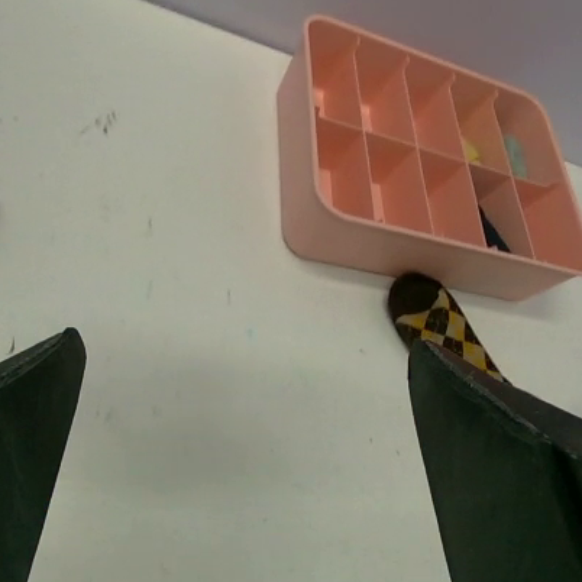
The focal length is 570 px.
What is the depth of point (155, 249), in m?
0.452
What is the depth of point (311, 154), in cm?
45.6
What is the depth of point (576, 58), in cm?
61.9
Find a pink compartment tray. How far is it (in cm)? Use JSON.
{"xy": [382, 151], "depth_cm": 53.9}
